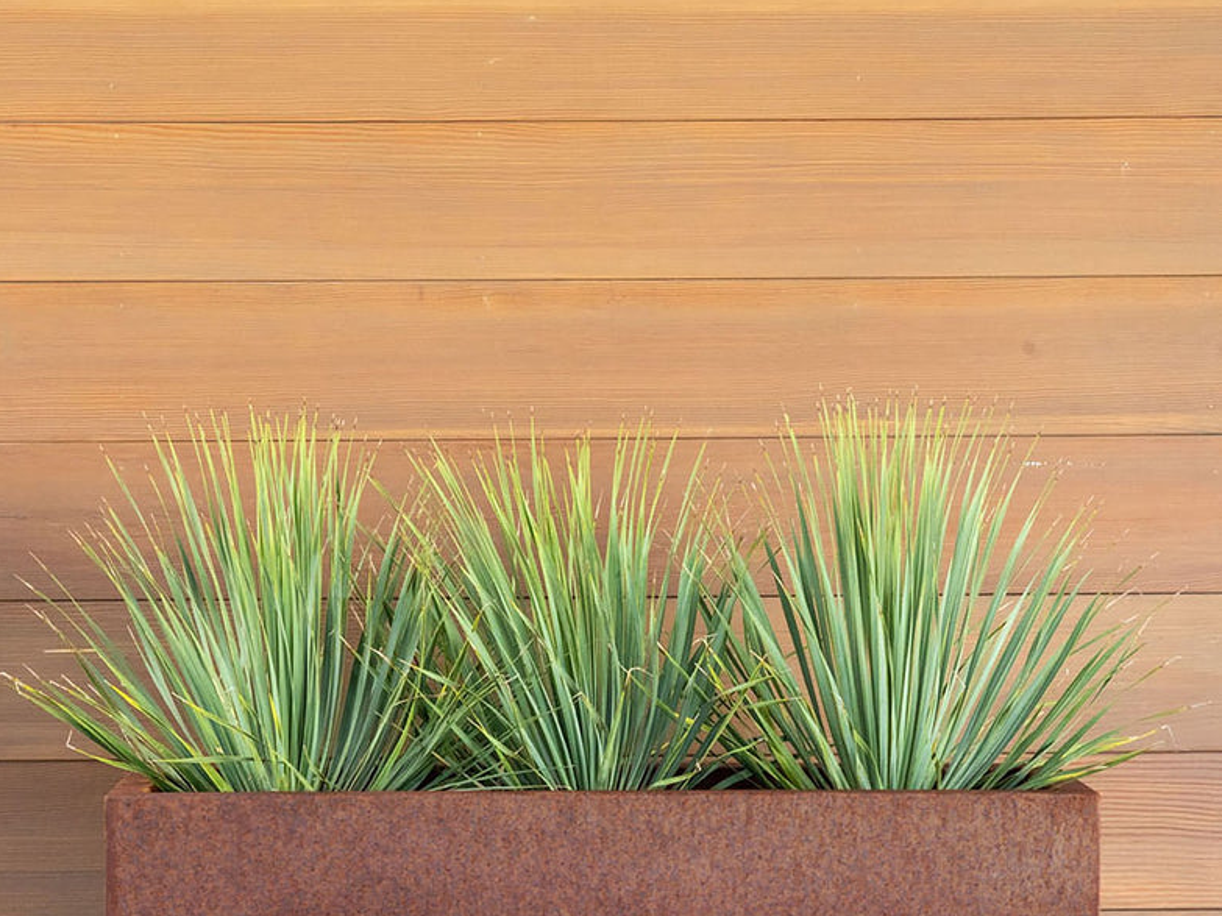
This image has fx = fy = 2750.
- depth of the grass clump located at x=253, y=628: 2.66 m
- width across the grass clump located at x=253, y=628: 0.41 m
